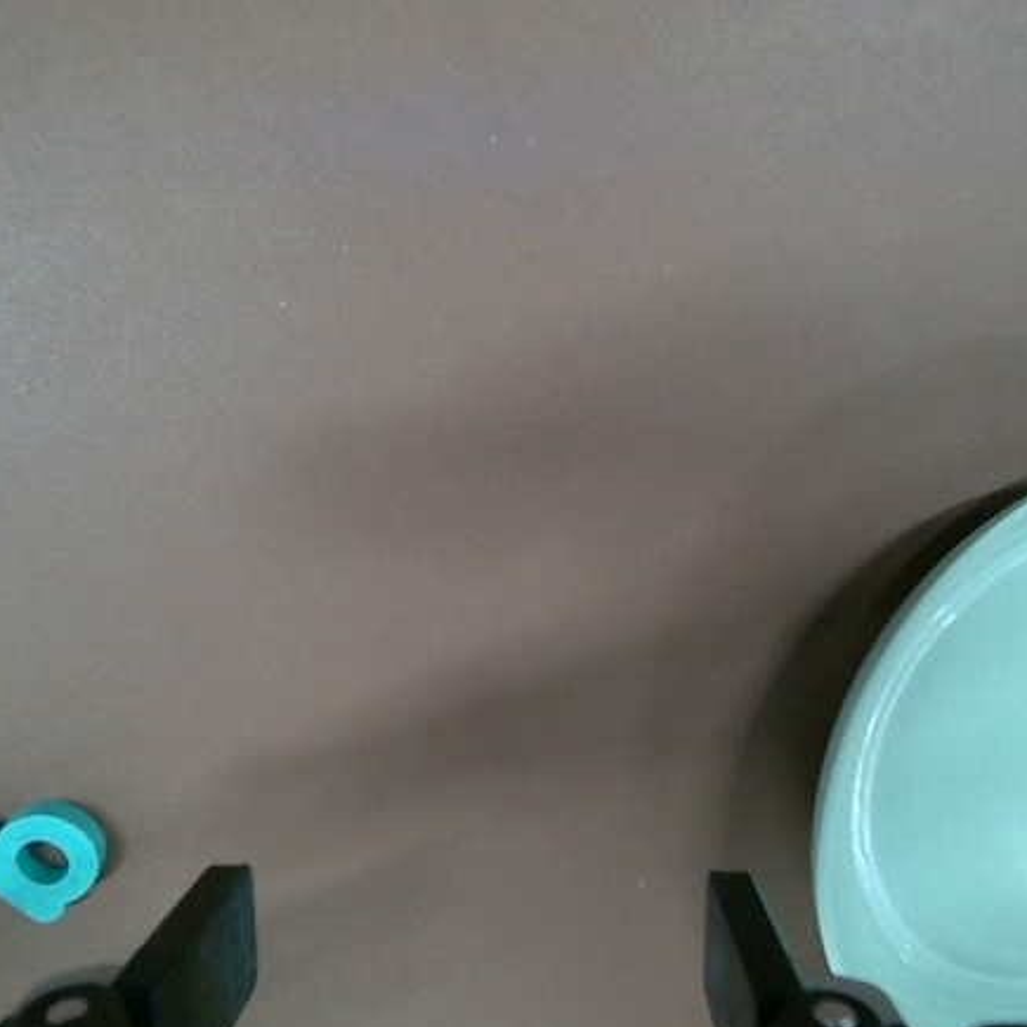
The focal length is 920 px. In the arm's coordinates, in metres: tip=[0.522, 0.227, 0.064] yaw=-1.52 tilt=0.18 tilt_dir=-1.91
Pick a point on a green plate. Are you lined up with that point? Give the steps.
Green plate: pixel (1014, 827)
Where the gripper would land: (456, 758)
Offset right in the picture ~ 0.159 m
Offset up in the picture ~ -0.033 m
Picture right, in the arm's axes = (cos(yaw), sin(yaw)) = (cos(-1.52), sin(-1.52)) = (0.051, -0.999)
Picture up, in the arm's axes = (-sin(yaw), cos(yaw)) = (0.999, 0.051)
Move = offset right * picture right + offset up * picture up = 0.159 * (0.051, -0.999) + (-0.033) * (0.999, 0.051) = (-0.025, -0.161) m
New position = tip + move = (0.522, 0.227) + (-0.025, -0.161) = (0.497, 0.066) m
Length of the move = sqrt((-0.025)**2 + (-0.161)**2) = 0.163 m
Lined up (within 0.02 m)? 0.163 >= 0.02, so no
